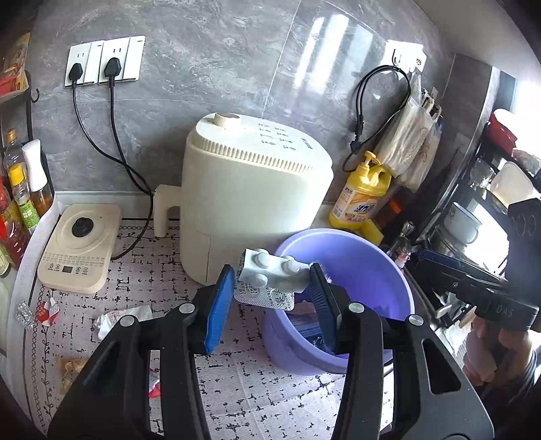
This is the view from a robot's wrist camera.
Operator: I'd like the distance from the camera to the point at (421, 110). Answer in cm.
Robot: About 39.5 cm.
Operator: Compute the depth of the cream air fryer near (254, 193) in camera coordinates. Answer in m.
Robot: About 0.223 m.
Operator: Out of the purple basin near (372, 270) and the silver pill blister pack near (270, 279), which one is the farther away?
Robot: Farther: the purple basin
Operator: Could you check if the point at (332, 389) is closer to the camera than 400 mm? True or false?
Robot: true
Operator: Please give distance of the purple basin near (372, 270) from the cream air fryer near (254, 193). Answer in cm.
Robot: Around 20.9 cm.
